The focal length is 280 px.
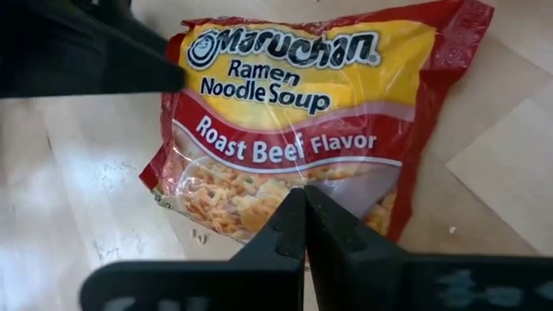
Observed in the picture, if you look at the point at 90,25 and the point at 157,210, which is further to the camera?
the point at 157,210

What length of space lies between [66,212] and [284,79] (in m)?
0.221

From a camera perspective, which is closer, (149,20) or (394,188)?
(394,188)

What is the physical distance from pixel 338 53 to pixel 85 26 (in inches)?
4.21

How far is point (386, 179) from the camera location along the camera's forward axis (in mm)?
106

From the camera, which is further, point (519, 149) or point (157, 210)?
point (157, 210)

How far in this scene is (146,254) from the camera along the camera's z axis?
17.4cm

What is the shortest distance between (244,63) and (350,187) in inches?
2.81

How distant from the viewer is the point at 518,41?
101 millimetres

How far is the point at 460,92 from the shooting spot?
0.354 ft

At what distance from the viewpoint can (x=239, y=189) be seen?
0.119 metres

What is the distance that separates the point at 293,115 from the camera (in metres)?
0.117

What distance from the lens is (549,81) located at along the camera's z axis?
9.6 cm

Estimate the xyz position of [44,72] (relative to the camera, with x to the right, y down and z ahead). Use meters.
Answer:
(-0.098, -0.035, 0.118)

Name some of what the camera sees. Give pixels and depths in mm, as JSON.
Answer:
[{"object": "red-and-yellow Maruchan noodle packet", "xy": [295, 112], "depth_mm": 117}]

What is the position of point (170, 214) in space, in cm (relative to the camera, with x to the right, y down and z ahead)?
(-6.3, 3.6, 16.7)

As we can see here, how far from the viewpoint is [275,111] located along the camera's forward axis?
0.392 ft

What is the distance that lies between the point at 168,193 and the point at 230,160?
3.5 cm
